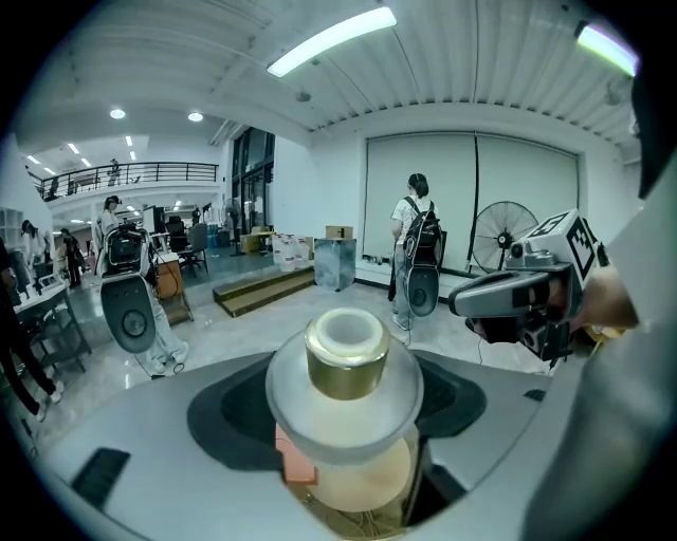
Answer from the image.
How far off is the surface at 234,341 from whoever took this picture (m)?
1.293 m

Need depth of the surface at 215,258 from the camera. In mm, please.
3279 mm

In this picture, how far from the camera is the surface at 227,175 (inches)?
200.5 in

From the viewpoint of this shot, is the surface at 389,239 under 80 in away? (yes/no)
No

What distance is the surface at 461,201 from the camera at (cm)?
185.0 cm

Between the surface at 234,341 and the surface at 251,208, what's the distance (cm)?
490.5 cm

